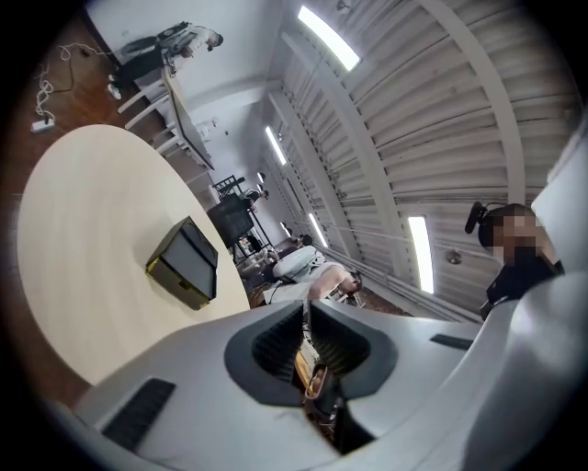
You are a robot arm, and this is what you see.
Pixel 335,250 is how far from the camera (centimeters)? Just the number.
423.6
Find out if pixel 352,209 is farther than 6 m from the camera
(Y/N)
N
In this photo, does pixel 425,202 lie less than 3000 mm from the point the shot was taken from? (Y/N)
Y
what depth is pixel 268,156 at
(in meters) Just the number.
4.007
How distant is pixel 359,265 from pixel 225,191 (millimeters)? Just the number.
4624
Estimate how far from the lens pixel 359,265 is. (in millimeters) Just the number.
3275
